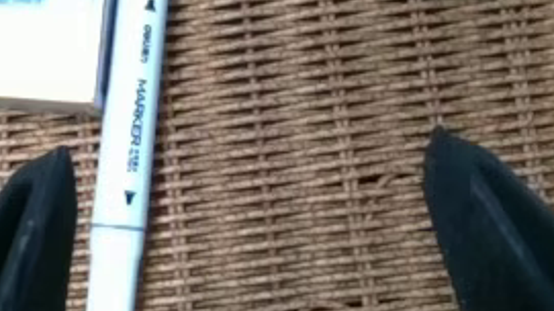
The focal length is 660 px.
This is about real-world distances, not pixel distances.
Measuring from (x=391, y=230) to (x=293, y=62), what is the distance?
6.4 centimetres

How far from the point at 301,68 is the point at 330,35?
15mm

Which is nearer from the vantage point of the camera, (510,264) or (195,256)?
(510,264)

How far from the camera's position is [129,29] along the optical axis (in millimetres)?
207

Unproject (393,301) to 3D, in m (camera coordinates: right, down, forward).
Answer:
(0.037, 0.047, 0.217)

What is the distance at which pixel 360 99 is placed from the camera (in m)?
0.226

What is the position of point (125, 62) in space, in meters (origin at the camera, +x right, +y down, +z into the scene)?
(-0.048, -0.029, 0.206)

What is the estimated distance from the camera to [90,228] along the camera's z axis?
0.201 metres

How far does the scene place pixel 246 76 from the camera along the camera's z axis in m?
0.224

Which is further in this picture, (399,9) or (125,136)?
(399,9)

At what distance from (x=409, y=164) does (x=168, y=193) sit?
80 millimetres

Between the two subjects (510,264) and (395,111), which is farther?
(395,111)

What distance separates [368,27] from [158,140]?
0.263 feet

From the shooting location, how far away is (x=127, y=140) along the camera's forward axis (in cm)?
20.4

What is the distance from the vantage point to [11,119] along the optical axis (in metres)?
0.217

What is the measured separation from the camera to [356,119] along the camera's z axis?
0.225 meters

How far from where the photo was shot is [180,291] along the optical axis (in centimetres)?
21.2
